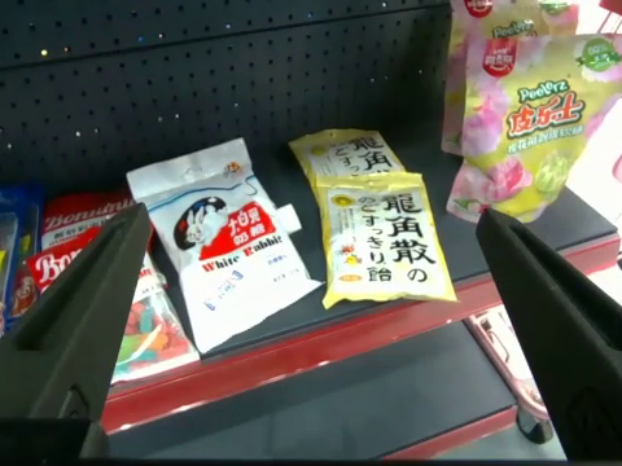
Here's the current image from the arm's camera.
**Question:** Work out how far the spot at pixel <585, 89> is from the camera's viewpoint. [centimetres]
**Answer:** 44.4 centimetres

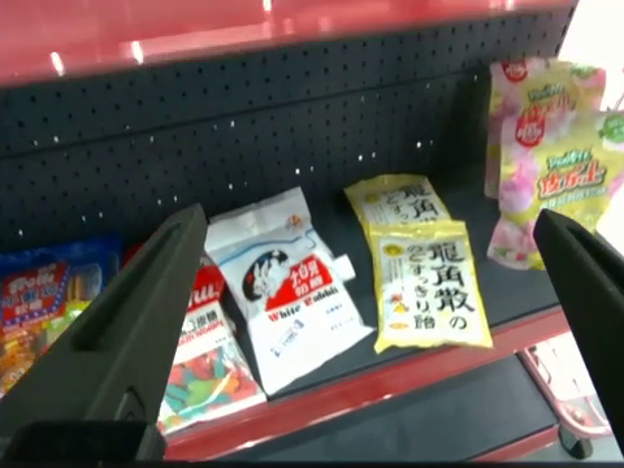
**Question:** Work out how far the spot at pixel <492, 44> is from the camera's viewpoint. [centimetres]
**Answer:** 55.8 centimetres

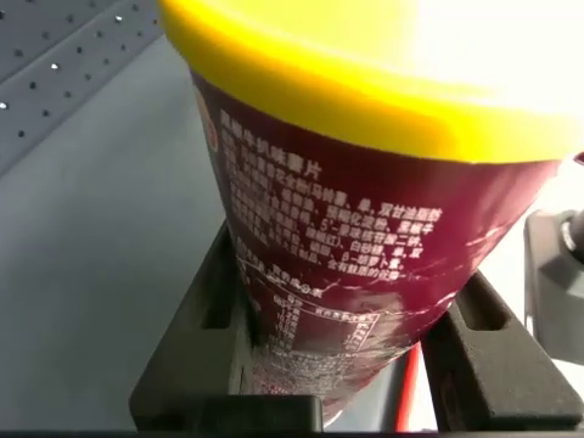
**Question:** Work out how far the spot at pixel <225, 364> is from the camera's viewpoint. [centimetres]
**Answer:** 6.9 centimetres

